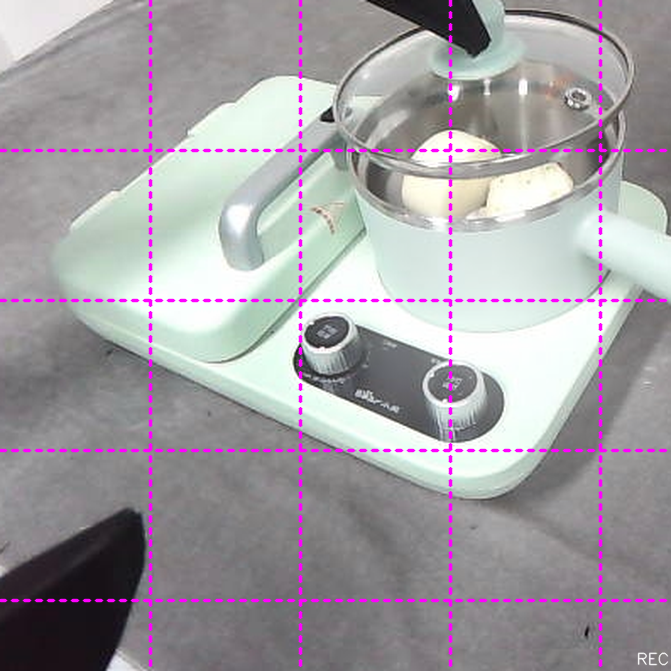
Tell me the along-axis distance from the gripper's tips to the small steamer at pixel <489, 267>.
~291 mm.
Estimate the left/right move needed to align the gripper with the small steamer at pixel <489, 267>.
Right: 34 mm.
